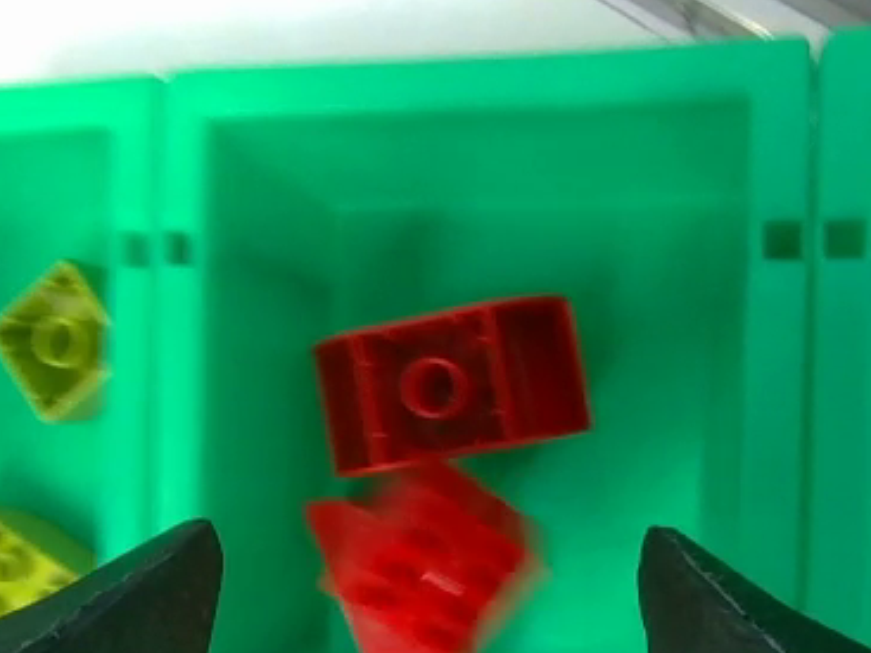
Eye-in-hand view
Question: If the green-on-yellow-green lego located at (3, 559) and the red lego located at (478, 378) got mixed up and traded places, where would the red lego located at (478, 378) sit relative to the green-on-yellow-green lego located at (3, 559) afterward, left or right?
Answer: Left.

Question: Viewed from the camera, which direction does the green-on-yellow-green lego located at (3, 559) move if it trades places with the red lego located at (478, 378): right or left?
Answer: Right.

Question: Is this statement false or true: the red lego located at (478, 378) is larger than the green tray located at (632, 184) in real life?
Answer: False.

